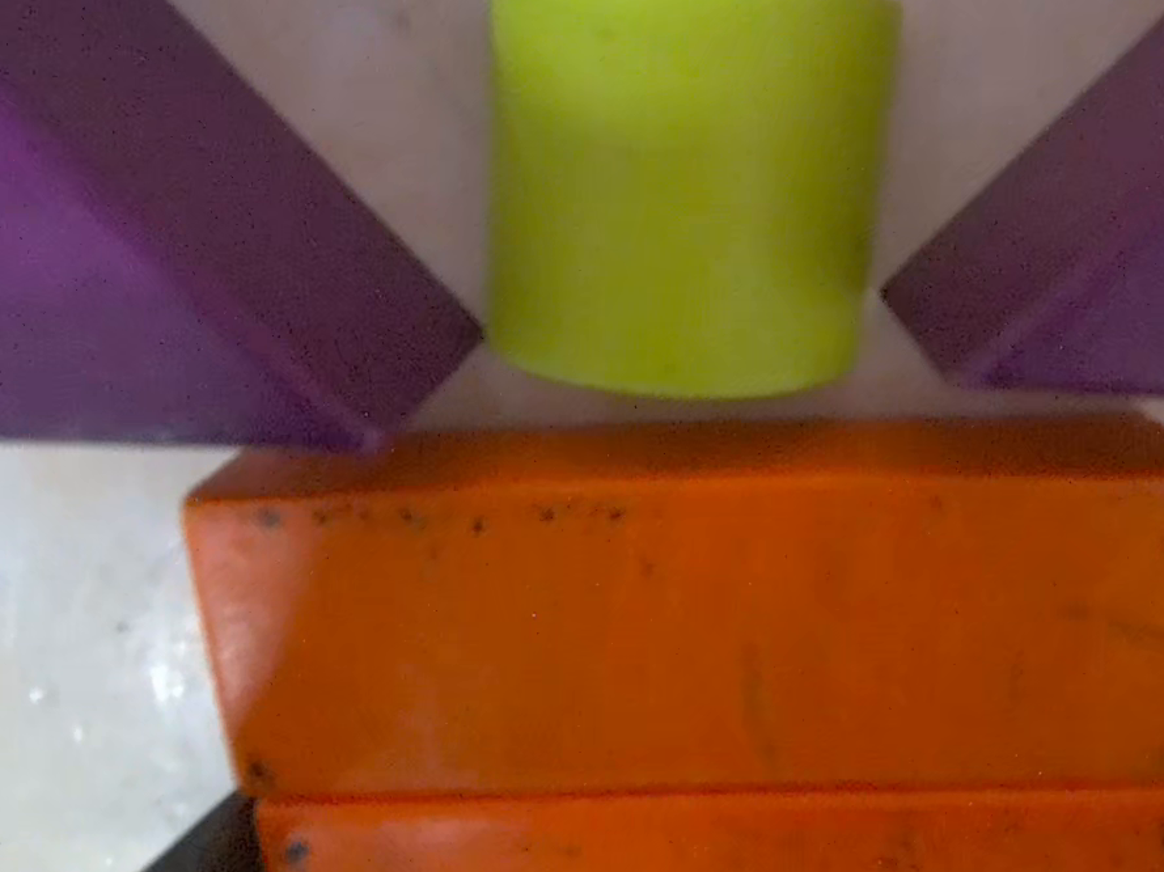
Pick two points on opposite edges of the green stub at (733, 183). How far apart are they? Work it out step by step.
Physical size ≈ 3.3 cm
Opposite edges: (489, 173), (879, 189)
Size in the image = √((879 - 489)² + (189 - 173)²) = 390 px
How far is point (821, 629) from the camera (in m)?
0.076
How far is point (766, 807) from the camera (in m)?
0.080
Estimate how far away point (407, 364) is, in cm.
6.9
